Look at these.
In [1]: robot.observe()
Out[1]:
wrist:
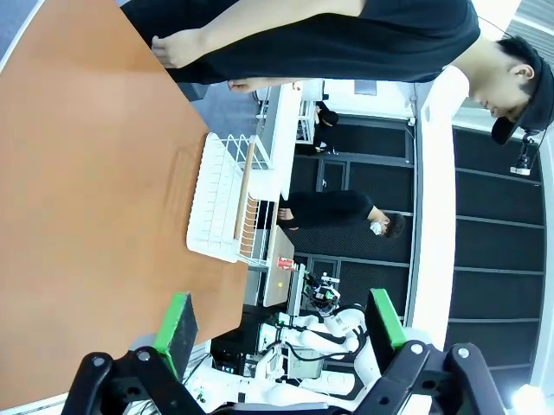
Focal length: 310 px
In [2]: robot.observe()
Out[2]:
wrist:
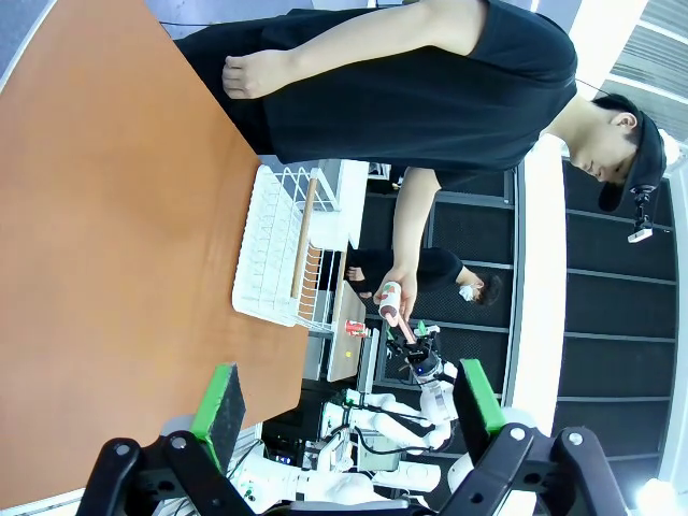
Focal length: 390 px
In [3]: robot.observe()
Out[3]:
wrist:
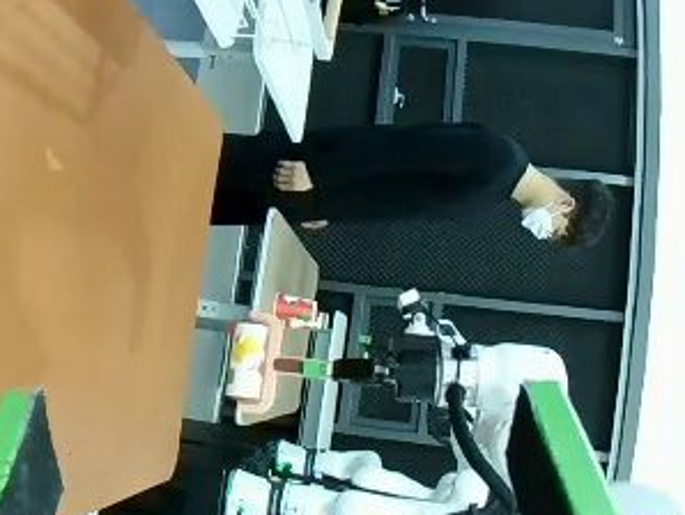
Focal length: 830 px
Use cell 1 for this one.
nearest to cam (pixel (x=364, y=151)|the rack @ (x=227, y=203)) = The rack @ (x=227, y=203)
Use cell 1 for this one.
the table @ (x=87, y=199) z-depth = 40 centimeters
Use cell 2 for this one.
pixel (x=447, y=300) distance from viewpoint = 339 centimeters
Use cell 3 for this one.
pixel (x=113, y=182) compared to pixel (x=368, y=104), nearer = Pixel (x=113, y=182)
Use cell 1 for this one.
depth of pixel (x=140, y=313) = 56 centimeters
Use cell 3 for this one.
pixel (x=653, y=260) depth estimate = 333 centimeters
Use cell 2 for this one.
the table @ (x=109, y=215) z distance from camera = 40 centimeters
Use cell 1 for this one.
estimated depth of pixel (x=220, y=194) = 93 centimeters
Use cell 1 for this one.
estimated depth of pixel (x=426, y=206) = 324 centimeters
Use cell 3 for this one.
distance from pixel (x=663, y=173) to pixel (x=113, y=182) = 294 centimeters
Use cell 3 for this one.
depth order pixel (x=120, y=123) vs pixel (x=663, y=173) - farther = Pixel (x=663, y=173)
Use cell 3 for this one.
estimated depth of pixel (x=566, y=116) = 356 centimeters
